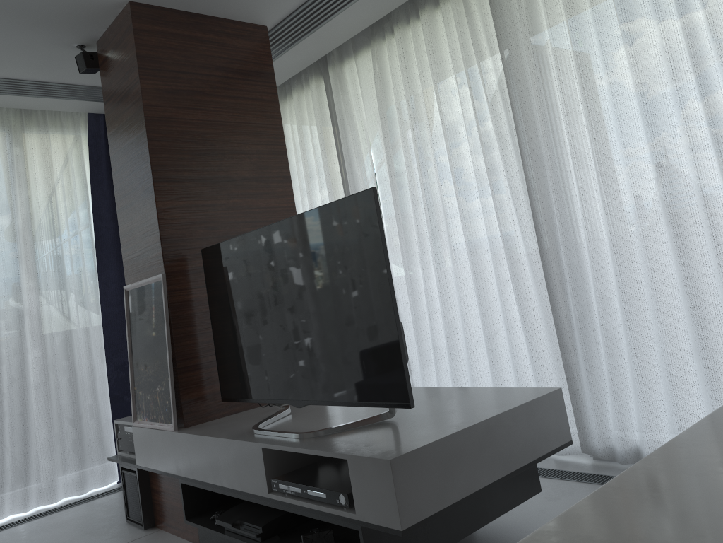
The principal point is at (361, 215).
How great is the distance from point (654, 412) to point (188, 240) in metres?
2.24

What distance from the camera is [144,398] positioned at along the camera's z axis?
9.98 feet

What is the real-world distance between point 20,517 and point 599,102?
3.98 metres

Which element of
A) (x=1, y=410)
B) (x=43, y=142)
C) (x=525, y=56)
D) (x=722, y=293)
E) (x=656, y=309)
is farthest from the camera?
(x=43, y=142)

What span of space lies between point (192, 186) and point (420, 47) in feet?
5.16

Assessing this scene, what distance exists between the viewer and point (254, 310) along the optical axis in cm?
259

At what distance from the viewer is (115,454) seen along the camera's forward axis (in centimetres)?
419

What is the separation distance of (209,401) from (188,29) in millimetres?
1868

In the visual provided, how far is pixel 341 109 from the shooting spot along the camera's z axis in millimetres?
4187

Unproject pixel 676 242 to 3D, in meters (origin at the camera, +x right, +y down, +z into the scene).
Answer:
(1.29, 0.11, 2.55)

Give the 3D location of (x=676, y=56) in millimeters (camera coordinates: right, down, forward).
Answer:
(1295, -655, 2563)

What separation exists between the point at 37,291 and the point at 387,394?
118 inches

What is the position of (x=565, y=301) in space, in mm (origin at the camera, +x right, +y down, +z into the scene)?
(985, 414, 3015)

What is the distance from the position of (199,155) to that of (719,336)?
8.08 feet

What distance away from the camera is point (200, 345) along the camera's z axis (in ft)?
9.59

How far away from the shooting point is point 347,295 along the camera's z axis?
2134 mm

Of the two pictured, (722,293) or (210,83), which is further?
(210,83)

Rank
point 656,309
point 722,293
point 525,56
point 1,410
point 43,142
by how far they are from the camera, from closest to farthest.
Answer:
1. point 722,293
2. point 656,309
3. point 525,56
4. point 1,410
5. point 43,142

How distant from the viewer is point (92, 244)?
4317 millimetres

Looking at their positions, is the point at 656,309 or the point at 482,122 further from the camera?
the point at 482,122

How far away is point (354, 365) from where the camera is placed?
83.5 inches

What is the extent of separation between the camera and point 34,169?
13.9ft

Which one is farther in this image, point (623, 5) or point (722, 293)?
point (623, 5)
